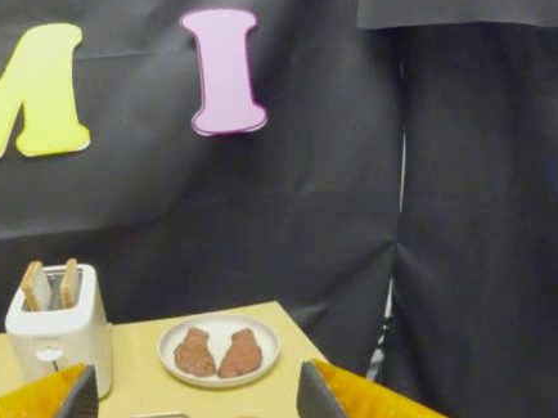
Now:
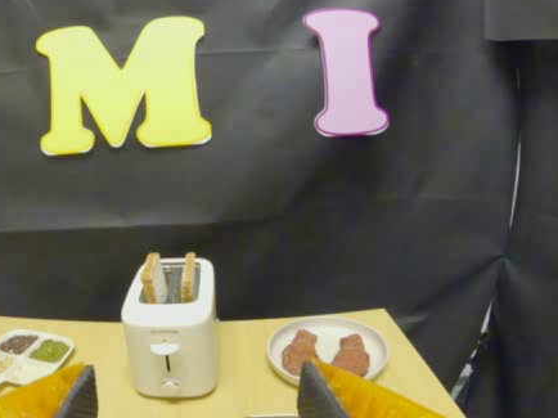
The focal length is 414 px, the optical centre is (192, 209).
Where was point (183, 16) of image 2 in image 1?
[61, 22]
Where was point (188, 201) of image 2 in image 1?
[72, 207]
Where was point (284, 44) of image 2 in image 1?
[162, 46]
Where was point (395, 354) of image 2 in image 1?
[287, 346]
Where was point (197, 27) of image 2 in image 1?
[75, 33]
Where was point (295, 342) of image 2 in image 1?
[186, 341]
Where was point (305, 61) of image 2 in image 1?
[182, 62]
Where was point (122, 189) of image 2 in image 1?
[6, 200]
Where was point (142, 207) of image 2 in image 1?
[26, 217]
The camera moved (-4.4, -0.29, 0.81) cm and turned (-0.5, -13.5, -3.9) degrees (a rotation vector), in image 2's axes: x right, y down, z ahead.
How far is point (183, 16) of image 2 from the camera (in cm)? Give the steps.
Match in image 1: (61, 22)
Lens distortion: too large to triangulate
Depth ≈ 79.2 cm
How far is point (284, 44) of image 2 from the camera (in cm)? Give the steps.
Match in image 1: (162, 46)
Lens distortion: too large to triangulate
Depth ≈ 79.6 cm
